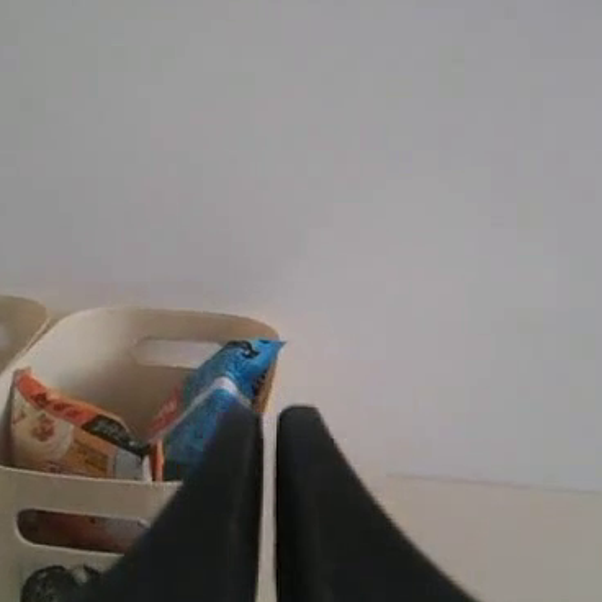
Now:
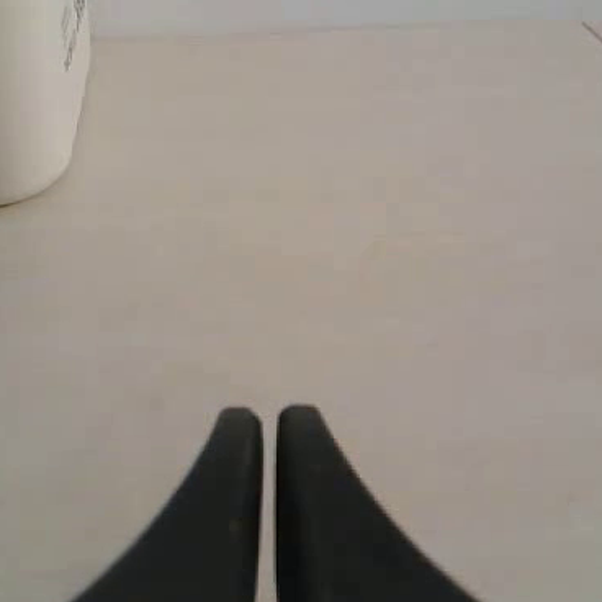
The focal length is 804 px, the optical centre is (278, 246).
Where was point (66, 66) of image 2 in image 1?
hidden
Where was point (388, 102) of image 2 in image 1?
[541, 590]
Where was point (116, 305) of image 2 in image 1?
out of view
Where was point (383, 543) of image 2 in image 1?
on the gripper
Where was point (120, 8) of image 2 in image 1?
hidden
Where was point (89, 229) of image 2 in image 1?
out of view
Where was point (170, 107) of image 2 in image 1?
hidden
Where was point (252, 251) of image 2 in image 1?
out of view
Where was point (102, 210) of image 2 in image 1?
out of view
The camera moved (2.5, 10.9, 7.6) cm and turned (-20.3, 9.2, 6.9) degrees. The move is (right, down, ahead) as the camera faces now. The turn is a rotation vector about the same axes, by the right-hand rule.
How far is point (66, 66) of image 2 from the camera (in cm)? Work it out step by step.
Match in image 1: hidden, so can't triangulate
Estimated depth ≈ 48.7 cm
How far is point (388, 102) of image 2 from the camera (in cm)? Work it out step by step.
Match in image 1: (541, 590)
Lens distortion: small
With the camera's turn undone = (541, 590) rotated by (20.3, -9.2, -6.9) degrees = (408, 257)
Parallax in y = 257 - 102 = 155 px
Pixels from centre = 257 - 246 = 11 px
Depth = (focal length * move down - pixels from centre * move ahead) / parallax = (804 * 10.9 - 11 * 7.6) / 155 = (8763.6 - 83.6) / 155 = 8680 / 155 = 56.0 cm
